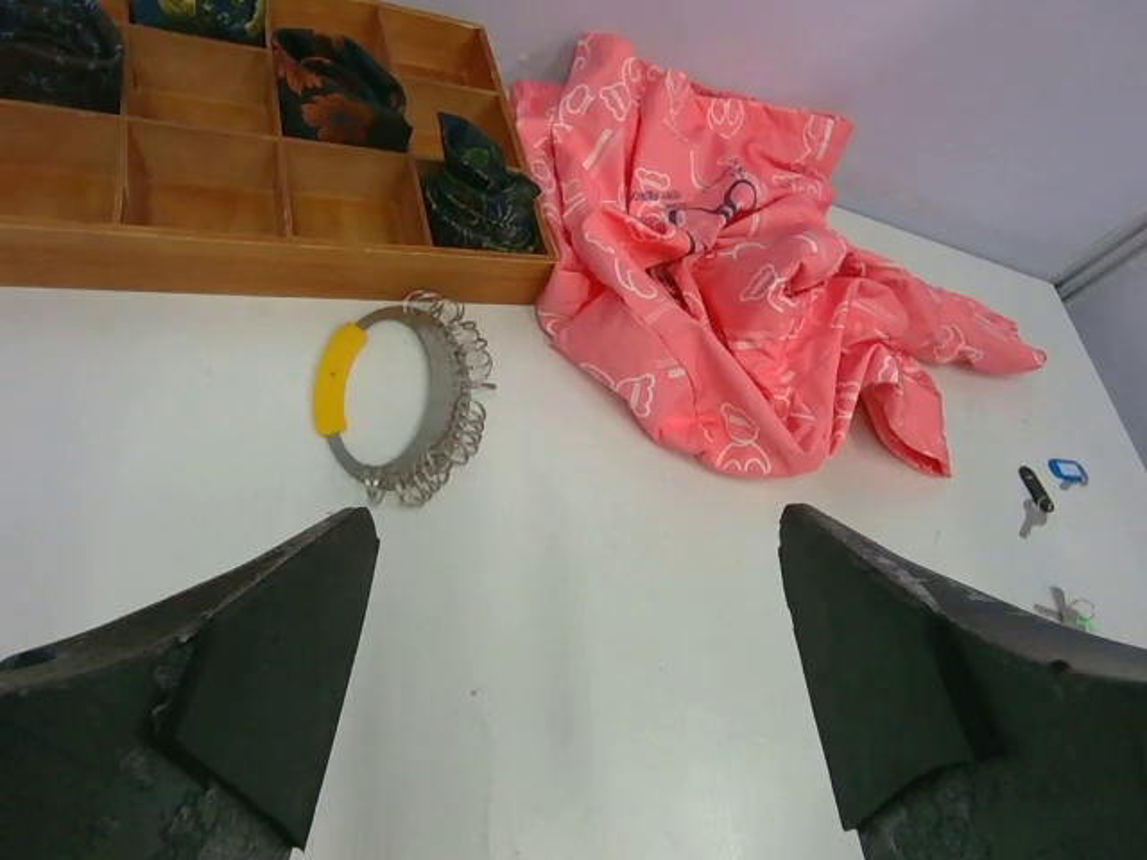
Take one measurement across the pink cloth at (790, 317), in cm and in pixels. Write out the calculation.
Actual size ≈ 47.4 cm
Opposite edges: (543, 85), (949, 467)
Apparent size = √((949 - 543)² + (467 - 85)²) = 557 px
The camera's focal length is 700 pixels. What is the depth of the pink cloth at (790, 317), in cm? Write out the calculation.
Depth = focal length × actual size / apparent size = 700 × 47.4 / 557 = 59.6 cm
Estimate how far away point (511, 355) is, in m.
0.489
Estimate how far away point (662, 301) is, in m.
0.458
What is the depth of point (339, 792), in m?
0.323
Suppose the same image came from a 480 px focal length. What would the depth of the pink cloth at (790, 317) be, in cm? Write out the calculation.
Depth = focal length × actual size / apparent size = 480 × 47.4 / 557 = 40.8 cm
